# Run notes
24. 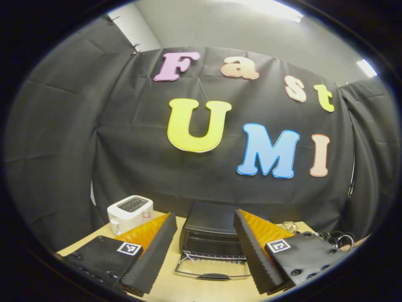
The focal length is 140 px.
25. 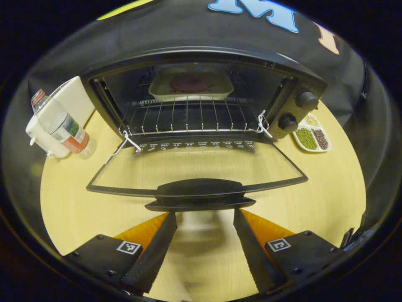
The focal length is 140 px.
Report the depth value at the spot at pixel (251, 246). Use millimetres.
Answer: 72 mm
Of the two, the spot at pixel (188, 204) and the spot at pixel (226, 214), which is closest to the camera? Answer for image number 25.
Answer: the spot at pixel (188, 204)
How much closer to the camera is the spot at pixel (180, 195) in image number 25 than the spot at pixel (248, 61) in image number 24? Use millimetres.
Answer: 595 mm
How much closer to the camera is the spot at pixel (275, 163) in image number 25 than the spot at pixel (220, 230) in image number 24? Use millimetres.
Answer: 107 mm
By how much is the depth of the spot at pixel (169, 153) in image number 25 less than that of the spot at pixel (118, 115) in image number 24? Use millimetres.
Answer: 476 mm
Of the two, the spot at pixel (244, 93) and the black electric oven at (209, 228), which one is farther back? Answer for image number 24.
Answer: the spot at pixel (244, 93)
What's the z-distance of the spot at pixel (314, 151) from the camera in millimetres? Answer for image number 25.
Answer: 265 mm
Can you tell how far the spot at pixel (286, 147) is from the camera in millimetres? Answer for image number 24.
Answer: 661 mm
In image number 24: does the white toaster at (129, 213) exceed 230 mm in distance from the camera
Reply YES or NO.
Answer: YES
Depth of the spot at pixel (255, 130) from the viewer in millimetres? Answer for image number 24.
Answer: 685 mm
